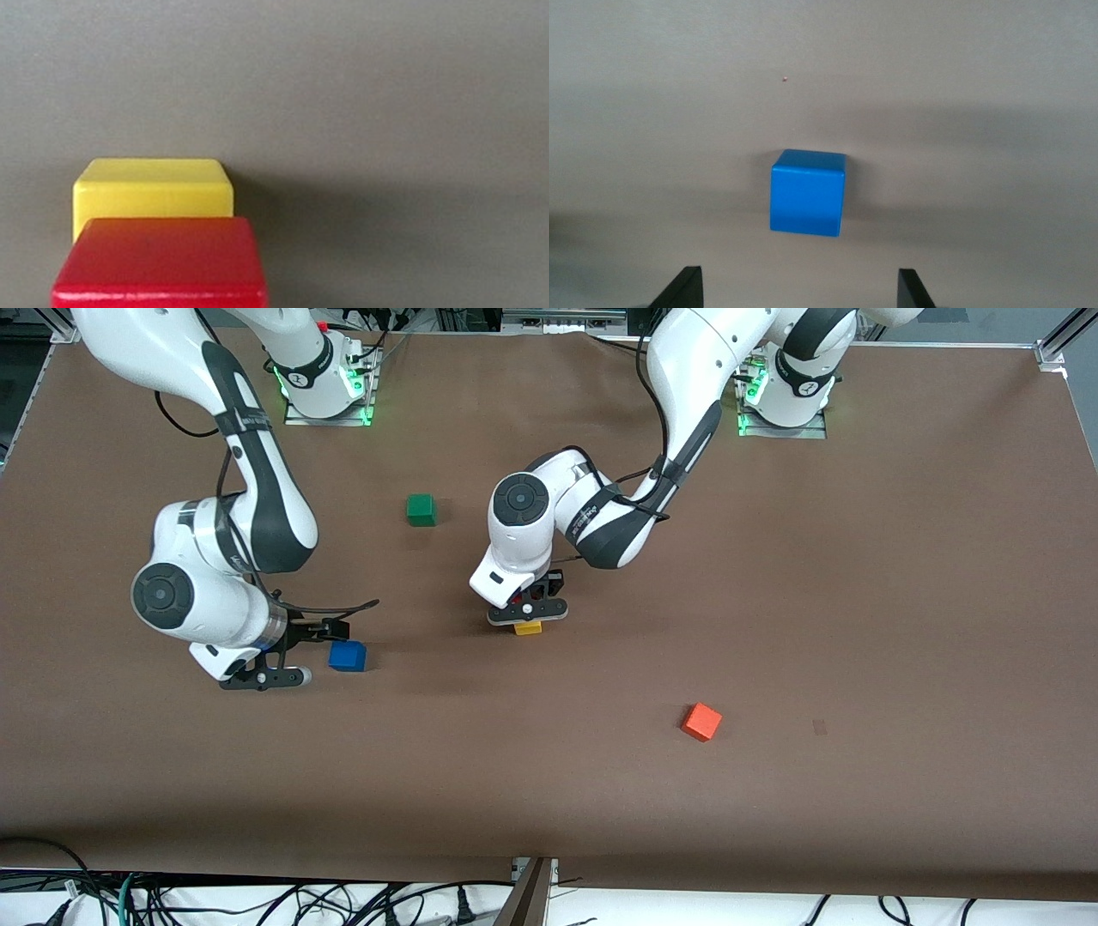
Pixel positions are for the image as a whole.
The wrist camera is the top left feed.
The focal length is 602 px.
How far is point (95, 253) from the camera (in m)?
0.156
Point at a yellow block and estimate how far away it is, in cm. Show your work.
Position in the image: (150, 197)
Edges: (73, 203), (228, 177)
Apparent span = √((228 − 73)² + (203 − 177)²) = 157 px
True span ≈ 5.0 cm
Distance = focal length × true span ÷ apparent span = 602 × 5.0 ÷ 157 = 19.2 cm
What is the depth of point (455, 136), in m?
0.237
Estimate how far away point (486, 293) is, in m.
0.245
